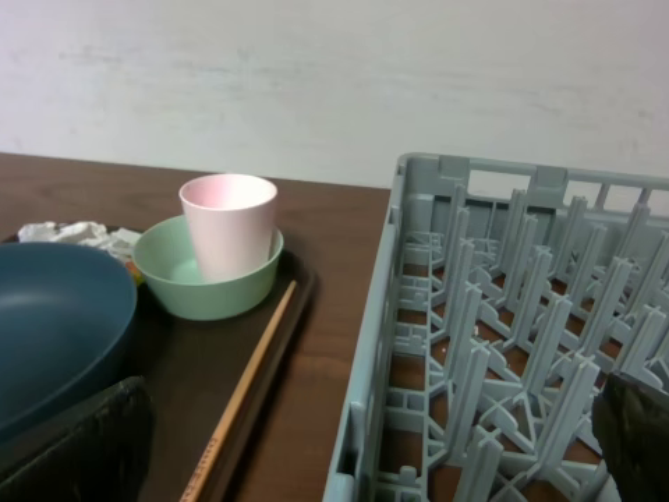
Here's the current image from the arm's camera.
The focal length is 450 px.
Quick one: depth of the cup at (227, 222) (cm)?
34.3 cm
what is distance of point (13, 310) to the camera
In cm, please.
35.7 cm
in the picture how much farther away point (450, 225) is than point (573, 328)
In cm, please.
7.9 cm
